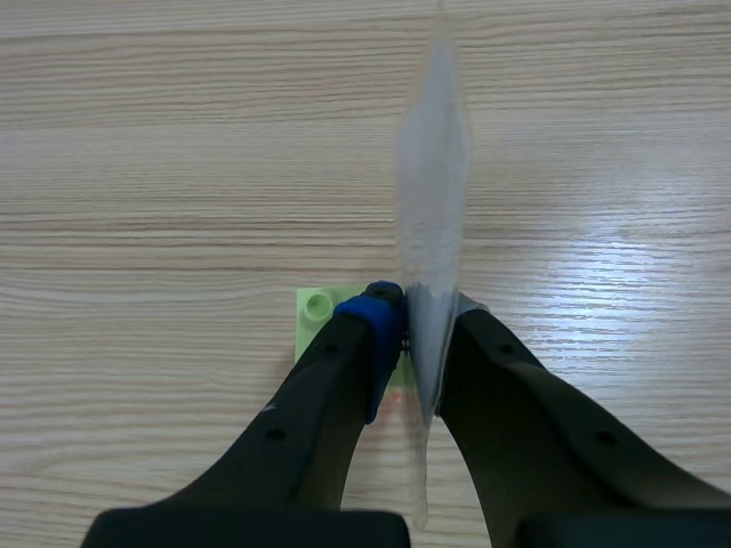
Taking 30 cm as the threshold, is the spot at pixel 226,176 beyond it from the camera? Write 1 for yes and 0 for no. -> 0
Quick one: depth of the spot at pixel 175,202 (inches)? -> I'd say 9 in.
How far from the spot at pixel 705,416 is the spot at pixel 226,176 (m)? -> approx 0.22 m
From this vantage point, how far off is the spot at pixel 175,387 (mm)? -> Looks like 181 mm.
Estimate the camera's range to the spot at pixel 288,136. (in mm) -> That's 229 mm.
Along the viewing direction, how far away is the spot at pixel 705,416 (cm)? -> Maybe 16 cm.
